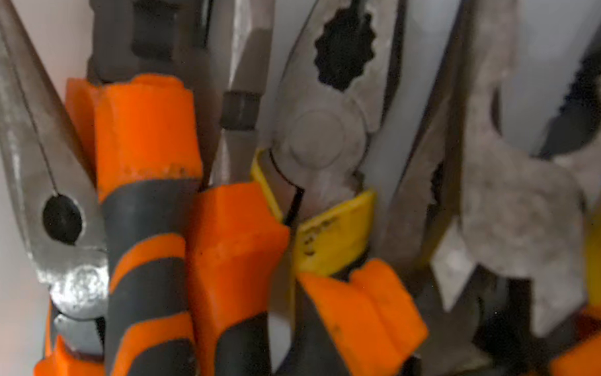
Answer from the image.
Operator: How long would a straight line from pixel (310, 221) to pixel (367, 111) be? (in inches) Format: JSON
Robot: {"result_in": 1.0}
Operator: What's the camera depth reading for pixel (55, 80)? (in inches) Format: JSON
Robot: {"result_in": 3.4}
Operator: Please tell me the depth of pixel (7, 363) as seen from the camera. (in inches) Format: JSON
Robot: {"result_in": 3.5}
